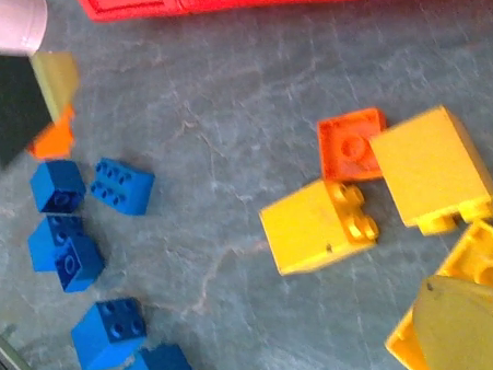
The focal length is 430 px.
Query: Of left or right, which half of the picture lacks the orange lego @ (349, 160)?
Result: left
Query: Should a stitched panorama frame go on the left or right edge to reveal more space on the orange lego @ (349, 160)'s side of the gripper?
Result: right
